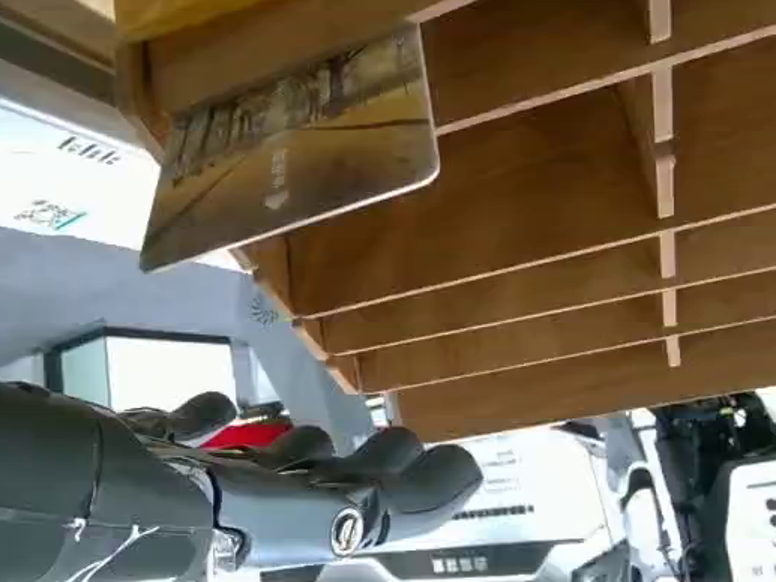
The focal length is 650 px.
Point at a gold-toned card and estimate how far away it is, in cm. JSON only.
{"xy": [294, 140], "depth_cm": 11.5}
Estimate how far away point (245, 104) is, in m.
0.129
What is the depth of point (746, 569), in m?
1.648
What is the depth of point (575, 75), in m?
0.128
